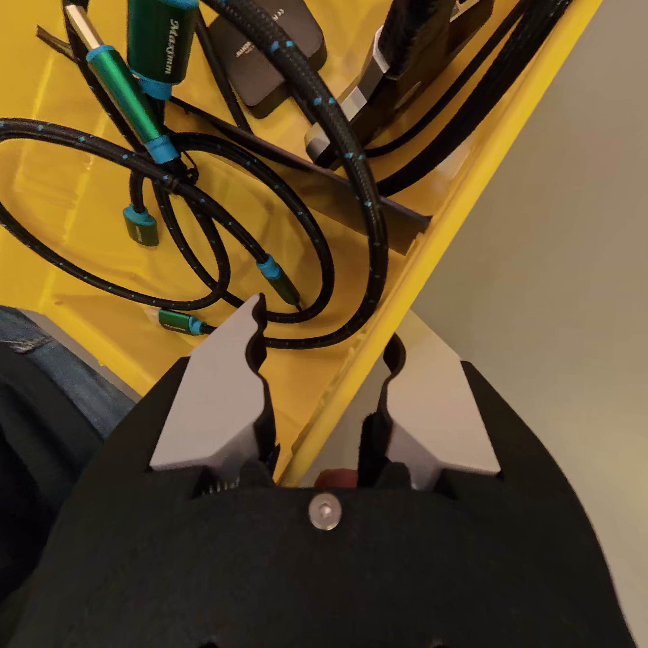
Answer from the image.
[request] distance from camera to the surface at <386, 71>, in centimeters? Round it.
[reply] 11
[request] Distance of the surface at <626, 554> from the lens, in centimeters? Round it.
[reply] 14
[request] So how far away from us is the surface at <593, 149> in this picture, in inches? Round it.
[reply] 5
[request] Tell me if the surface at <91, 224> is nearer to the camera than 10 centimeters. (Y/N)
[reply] N
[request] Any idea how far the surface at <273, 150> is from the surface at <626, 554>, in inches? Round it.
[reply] 10
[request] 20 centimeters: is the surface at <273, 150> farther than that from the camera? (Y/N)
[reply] N
